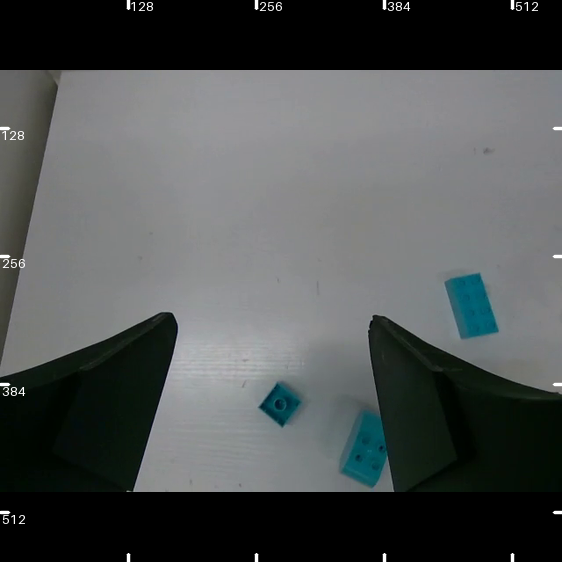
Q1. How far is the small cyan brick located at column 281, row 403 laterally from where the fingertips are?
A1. right: 6 mm

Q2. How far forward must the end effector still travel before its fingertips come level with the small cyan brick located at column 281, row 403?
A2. 45 mm

